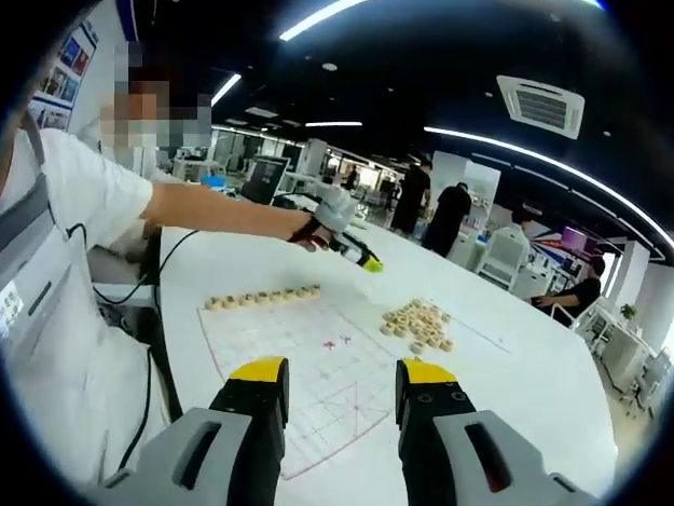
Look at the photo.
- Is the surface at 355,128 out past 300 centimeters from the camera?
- yes
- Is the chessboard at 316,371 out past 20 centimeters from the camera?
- yes
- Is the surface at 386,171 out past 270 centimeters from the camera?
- yes
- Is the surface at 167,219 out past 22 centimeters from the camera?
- yes
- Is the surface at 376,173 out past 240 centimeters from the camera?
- yes
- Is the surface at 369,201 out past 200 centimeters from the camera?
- yes
